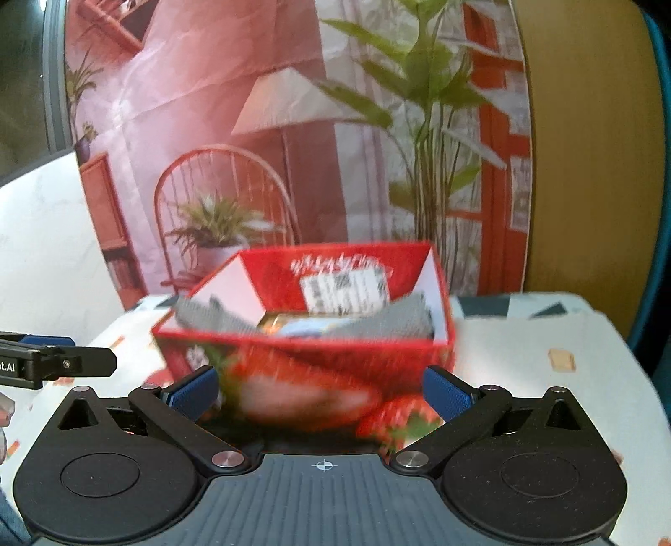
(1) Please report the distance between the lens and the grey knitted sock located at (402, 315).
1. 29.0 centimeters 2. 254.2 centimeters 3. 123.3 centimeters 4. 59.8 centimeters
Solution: 1
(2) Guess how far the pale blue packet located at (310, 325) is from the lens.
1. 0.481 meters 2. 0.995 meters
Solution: 1
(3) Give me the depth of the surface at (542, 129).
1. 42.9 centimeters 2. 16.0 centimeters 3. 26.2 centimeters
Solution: 1
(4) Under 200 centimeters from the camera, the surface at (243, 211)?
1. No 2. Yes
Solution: 2
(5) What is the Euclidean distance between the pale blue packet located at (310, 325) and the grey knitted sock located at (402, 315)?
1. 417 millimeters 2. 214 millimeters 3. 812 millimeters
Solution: 2
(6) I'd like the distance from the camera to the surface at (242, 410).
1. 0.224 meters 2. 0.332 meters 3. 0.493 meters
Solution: 2
